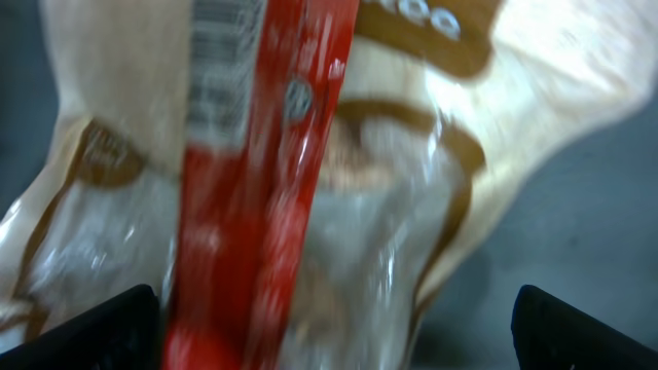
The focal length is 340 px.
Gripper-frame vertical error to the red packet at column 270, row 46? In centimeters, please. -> 6.6 cm up
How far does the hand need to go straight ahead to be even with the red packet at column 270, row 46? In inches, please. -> 1.0 in
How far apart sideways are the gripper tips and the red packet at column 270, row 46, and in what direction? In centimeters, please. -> 1.5 cm left
